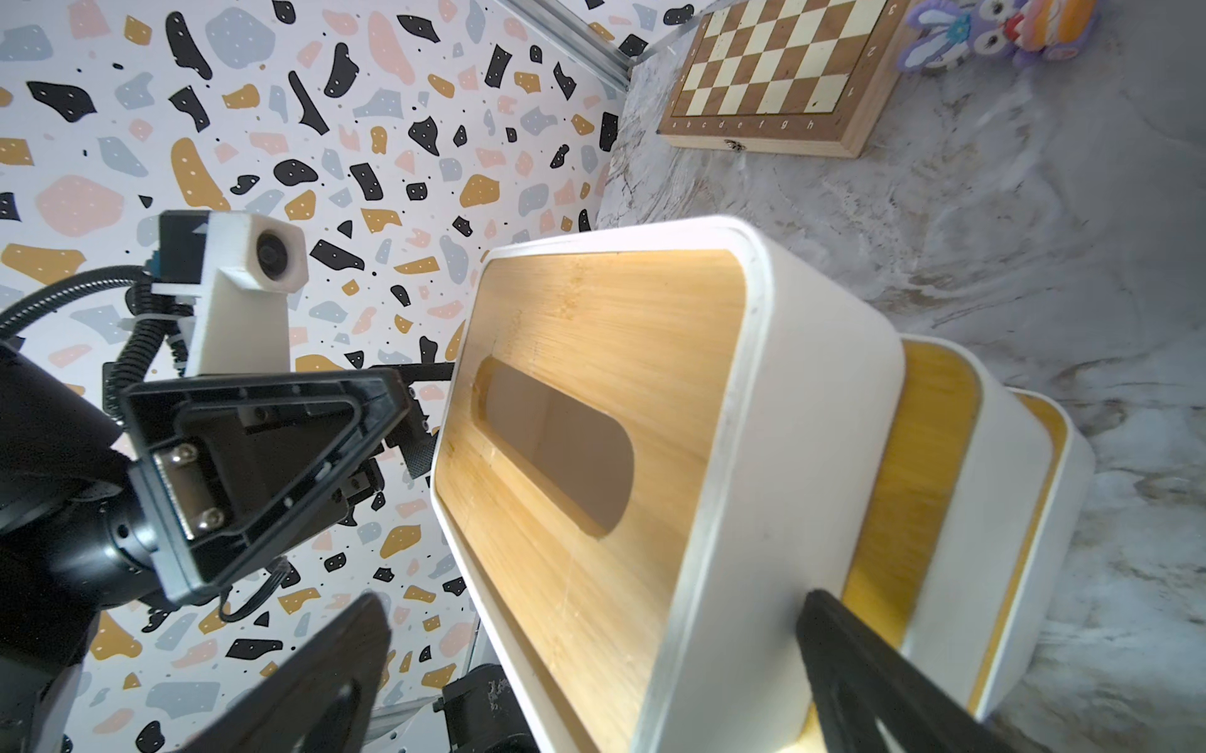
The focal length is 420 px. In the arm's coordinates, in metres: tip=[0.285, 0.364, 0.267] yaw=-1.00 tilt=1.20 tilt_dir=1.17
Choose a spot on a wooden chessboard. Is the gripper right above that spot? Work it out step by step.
Wooden chessboard: at (789, 71)
Going straight down, the gripper lands at: (609, 614)
Offset right in the image ≈ -0.007 m, ignoring height (the point only appears right of the landing spot because of the viewpoint)
Offset up in the image ≈ 0.366 m
Image right, in the arm's axes = (cos(yaw), sin(yaw)) = (cos(-1.00), sin(-1.00)) = (0.540, -0.841)
Image up, in the arm's axes = (-sin(yaw), cos(yaw)) = (0.841, 0.540)
Move = offset right × image right + offset up × image up = -0.007 × (0.540, -0.841) + 0.366 × (0.841, 0.540) = (0.304, 0.204) m
Target = tip + move = (0.285, 0.364) + (0.304, 0.204) = (0.589, 0.568) m
Length of the move = √(0.304² + 0.204²) = 0.366 m
Lined up (within 0.02 m)? 0.366 ≥ 0.02, so no
